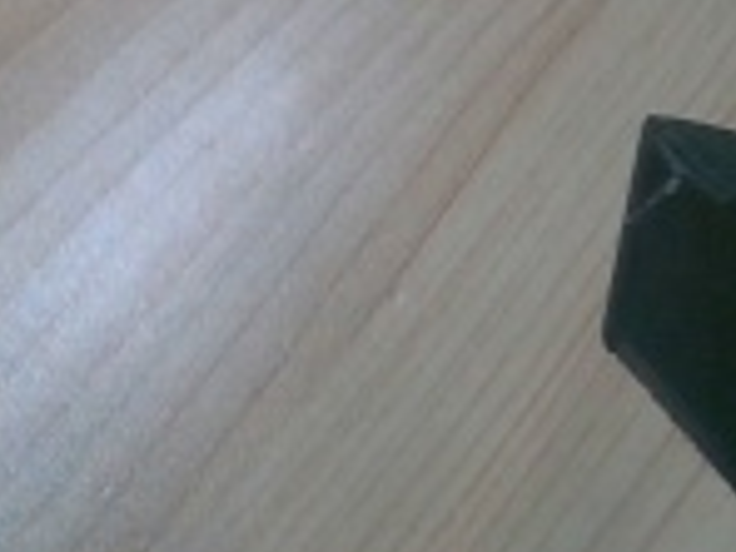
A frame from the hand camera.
| depth reading for point (345, 295) (cm) | 15.3 |
| point (62, 22) depth (from camera) (cm) | 16.1 |
| camera-to-point (246, 300) distance (cm) | 14.8 |
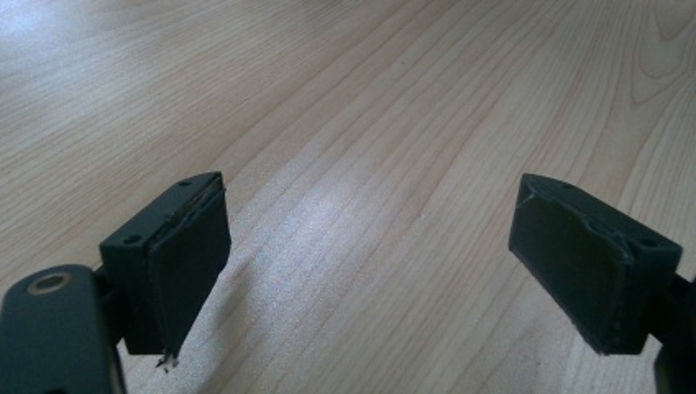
| depth reading for point (224, 352) (cm) | 10.9 |
| point (450, 373) depth (from camera) (cm) | 11.2 |
| camera-to-point (350, 178) distance (cm) | 14.3 |
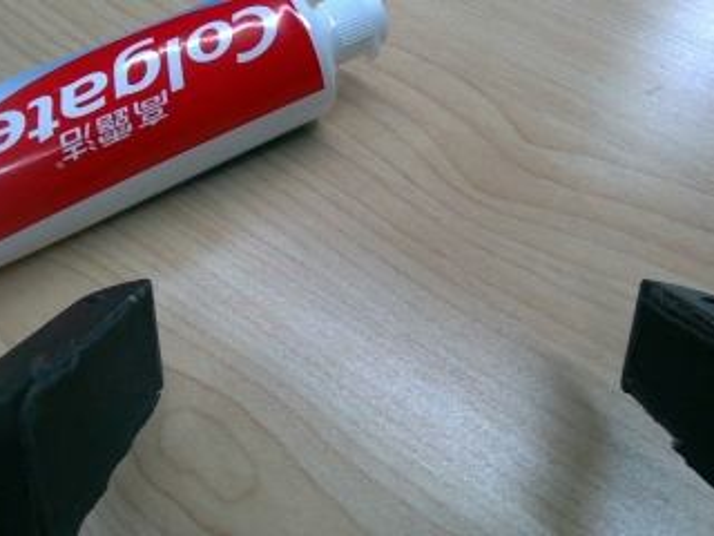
| depth reading for point (52, 271) (cm) | 12.2 |
| point (309, 182) depth (from camera) (cm) | 13.7 |
| camera-to-point (61, 148) distance (cm) | 10.5 |
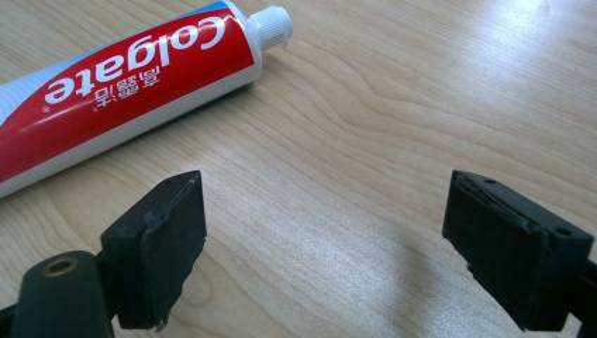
| depth reading for point (64, 261) (cm) | 5.9 |
| point (111, 127) depth (from camera) (cm) | 12.0 |
| camera-to-point (517, 278) distance (cm) | 6.6 |
